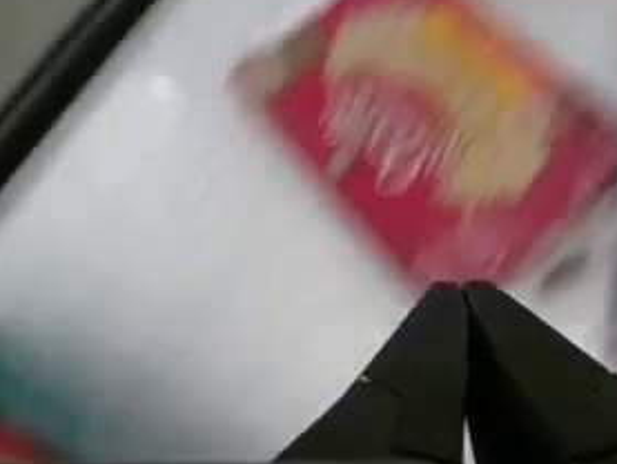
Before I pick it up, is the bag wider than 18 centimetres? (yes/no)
no
